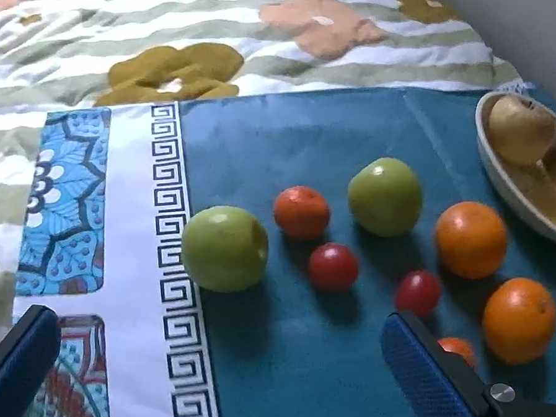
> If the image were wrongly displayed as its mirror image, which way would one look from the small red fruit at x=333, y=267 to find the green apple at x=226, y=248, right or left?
Right
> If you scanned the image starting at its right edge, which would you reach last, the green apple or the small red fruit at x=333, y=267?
The green apple
